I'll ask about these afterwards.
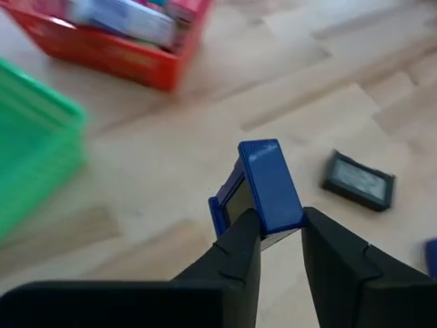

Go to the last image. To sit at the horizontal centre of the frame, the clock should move left.
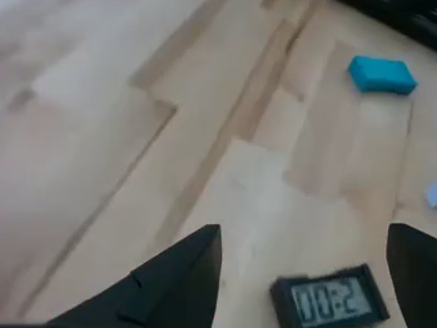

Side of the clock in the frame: right.
